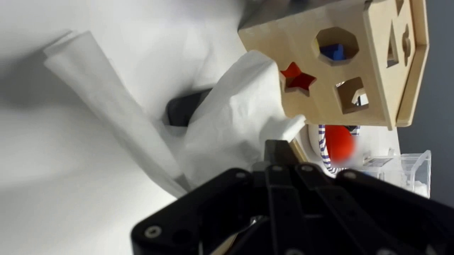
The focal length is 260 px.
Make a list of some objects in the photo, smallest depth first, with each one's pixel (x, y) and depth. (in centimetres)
- black plastic object: [180, 111], 21.8 cm
- wooden shape sorter box: [349, 62], 23.6 cm
- red ball: [340, 145], 37.8 cm
- striped rope: [332, 171], 39.5 cm
- clear plastic container: [411, 172], 51.5 cm

